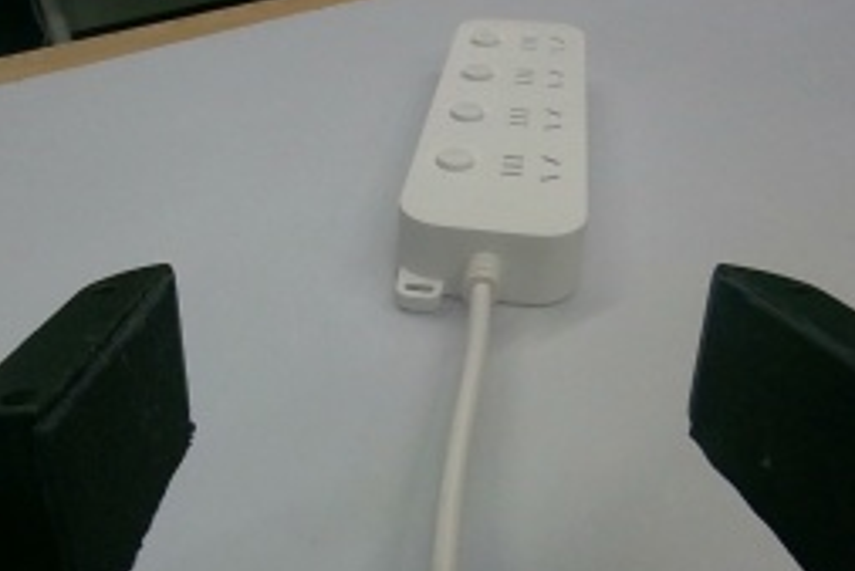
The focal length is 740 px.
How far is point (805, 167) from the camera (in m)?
0.341
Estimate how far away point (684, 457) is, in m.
0.219
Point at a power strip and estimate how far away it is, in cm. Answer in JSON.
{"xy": [495, 187], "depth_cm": 27.5}
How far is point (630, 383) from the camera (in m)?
0.242
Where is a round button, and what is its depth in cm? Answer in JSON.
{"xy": [454, 160], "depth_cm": 28.5}
